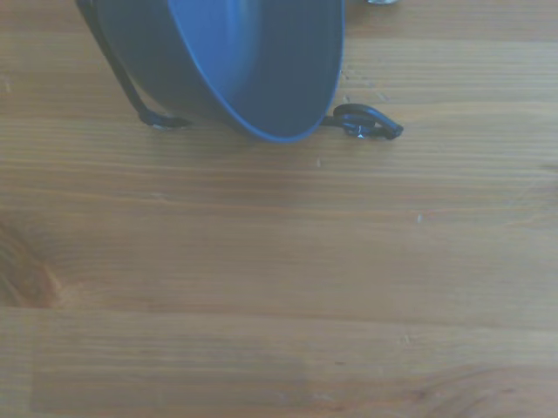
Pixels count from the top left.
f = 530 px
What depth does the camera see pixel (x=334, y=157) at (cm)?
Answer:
26
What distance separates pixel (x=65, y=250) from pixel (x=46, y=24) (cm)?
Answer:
12
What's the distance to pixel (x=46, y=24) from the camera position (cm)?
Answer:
28
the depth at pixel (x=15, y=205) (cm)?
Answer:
26
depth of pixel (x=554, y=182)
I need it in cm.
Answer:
25
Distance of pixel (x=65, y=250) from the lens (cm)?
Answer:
26
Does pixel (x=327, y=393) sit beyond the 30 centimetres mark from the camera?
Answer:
no
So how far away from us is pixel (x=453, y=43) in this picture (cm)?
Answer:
27
